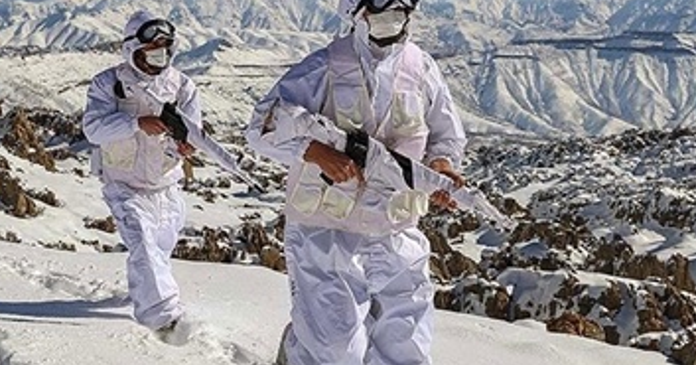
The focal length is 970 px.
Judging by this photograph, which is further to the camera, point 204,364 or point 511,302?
point 511,302

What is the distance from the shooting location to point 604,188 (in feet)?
201

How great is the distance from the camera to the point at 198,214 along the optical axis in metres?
38.5

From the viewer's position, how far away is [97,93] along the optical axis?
8649 mm

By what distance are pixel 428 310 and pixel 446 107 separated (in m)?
1.35

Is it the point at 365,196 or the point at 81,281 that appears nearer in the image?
the point at 365,196

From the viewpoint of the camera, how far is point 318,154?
19.0 feet

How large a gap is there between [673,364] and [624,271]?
50.3ft

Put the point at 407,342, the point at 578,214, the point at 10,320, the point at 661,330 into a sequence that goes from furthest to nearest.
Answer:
the point at 578,214
the point at 661,330
the point at 10,320
the point at 407,342

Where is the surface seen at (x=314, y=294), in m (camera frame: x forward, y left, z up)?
(6.12, 0.21, -0.70)

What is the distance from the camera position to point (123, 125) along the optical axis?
8.44 m

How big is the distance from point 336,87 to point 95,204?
2976 cm

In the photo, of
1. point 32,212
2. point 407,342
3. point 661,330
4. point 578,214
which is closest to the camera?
point 407,342

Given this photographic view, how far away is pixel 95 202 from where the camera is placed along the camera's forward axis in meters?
34.7

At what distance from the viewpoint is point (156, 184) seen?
903 cm

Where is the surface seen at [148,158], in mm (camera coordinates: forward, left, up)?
(8928, 1838, 219)

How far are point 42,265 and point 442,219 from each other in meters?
29.3

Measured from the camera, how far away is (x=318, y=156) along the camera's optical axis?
5.78 metres

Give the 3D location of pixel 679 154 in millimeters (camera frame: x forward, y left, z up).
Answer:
(80178, -26938, 2263)

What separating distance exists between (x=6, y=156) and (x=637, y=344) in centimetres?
2794

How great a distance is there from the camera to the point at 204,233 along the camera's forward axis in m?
31.3

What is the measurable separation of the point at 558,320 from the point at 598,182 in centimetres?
5615

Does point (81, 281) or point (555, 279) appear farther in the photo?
point (555, 279)
